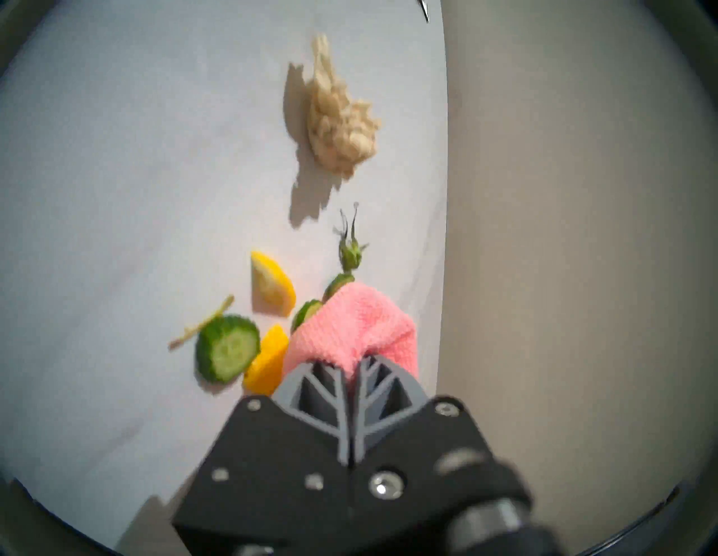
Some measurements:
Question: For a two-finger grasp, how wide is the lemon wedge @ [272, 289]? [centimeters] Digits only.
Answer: 1.4

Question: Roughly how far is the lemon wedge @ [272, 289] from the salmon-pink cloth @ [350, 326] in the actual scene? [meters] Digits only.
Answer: 0.038

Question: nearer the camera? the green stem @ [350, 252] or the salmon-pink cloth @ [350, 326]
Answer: salmon-pink cloth

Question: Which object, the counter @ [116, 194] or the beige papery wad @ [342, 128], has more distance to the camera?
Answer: beige papery wad

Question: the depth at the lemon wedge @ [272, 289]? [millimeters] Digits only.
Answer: 120

